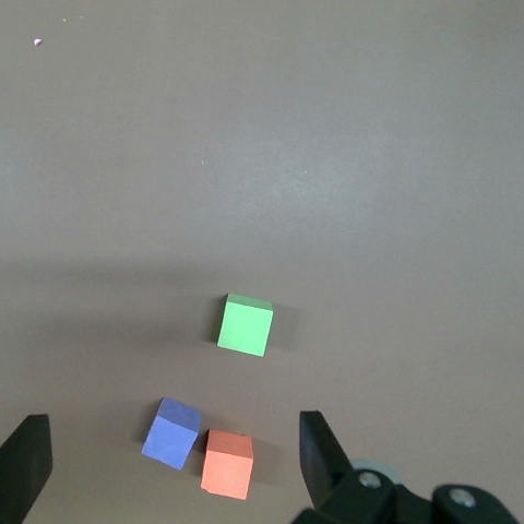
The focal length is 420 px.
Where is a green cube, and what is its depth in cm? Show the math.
Position in the image: (247, 322)
Endpoints: (223, 319), (269, 329)
Apparent span = sqrt((269 - 223)**2 + (329 - 319)**2) = 47 px
Real span ~ 5.9 cm
Depth = focal length * real span / apparent span = 420 * 5.9 / 47 = 52.7 cm
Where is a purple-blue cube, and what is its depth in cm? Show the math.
Position in the image: (174, 431)
Endpoints: (161, 461), (185, 405)
Apparent span = sqrt((185 - 161)**2 + (461 - 405)**2) = 61 px
Real span ~ 7.9 cm
Depth = focal length * real span / apparent span = 420 * 7.9 / 61 = 54.4 cm
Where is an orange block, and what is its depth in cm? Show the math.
Position in the image: (227, 469)
Endpoints: (205, 460), (251, 468)
Apparent span = sqrt((251 - 205)**2 + (468 - 460)**2) = 47 px
Real span ~ 6.2 cm
Depth = focal length * real span / apparent span = 420 * 6.2 / 47 = 55.4 cm
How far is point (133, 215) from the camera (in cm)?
57.6
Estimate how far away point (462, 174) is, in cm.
55.0
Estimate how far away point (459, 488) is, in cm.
9.6
